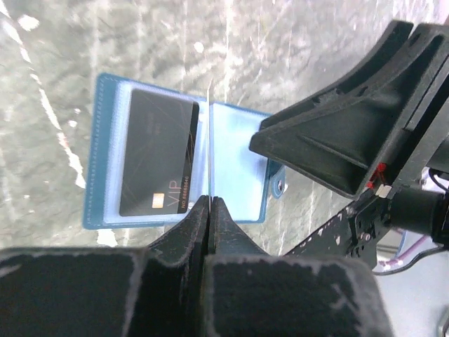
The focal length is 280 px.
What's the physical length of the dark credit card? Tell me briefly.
9 centimetres end to end.
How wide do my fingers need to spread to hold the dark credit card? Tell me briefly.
Best guess: 5 centimetres.
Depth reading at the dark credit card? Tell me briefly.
Depth: 20 centimetres.
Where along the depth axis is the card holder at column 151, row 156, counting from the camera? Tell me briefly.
It's roughly 19 centimetres from the lens.
